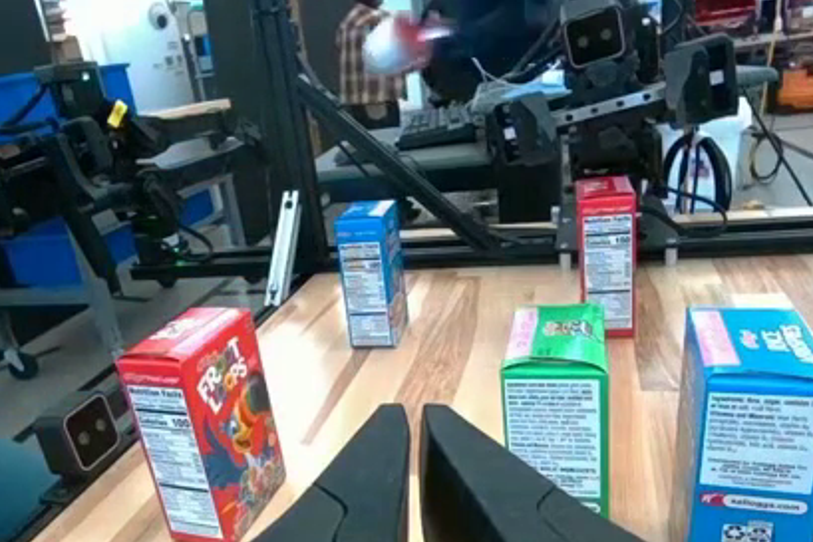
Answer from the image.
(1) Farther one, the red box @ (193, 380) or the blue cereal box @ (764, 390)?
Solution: the red box
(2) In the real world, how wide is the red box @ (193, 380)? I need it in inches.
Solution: 3.1in
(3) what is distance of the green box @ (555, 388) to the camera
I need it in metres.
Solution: 0.257m
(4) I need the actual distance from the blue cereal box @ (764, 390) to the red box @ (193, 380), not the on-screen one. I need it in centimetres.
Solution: 24.9cm
